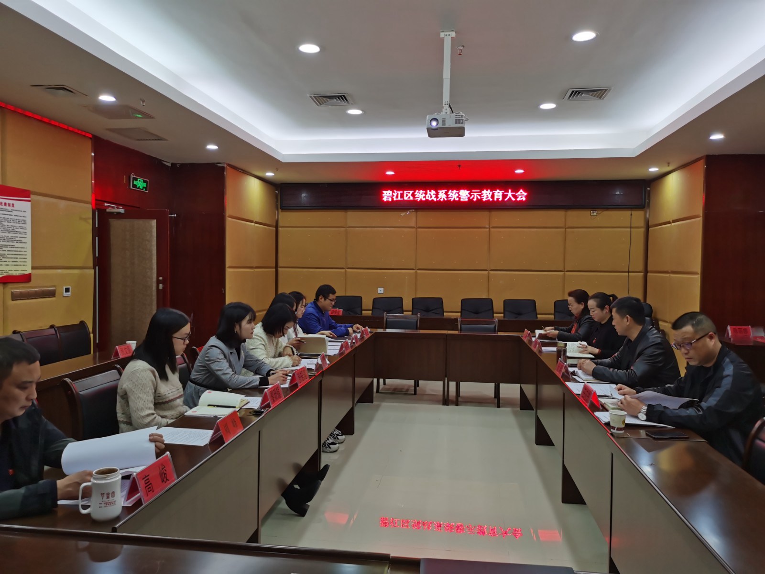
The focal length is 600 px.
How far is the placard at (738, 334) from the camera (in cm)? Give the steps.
Edges: (726, 333), (751, 334)
True span ≈ 24.8 cm
Span in pixels = √((751 - 726)² + (334 - 333)²) = 25 px
Distance = focal length · true span / span in pixels = 600 · 24.8 / 25 = 595.2 cm
